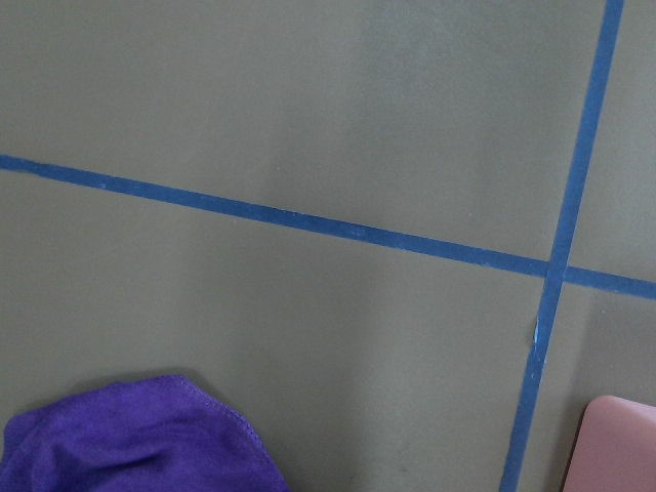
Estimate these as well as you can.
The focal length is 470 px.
[request] What's the camera depth reading for point (x=370, y=211)?
[reply] Estimated at 289 mm.
[request] Check the photo: how much farther is point (x=329, y=191) than point (x=636, y=460)?
[reply] It's 78 mm farther away.
[request] Point (x=279, y=446): more than 100 mm from the lens or not?
[reply] yes
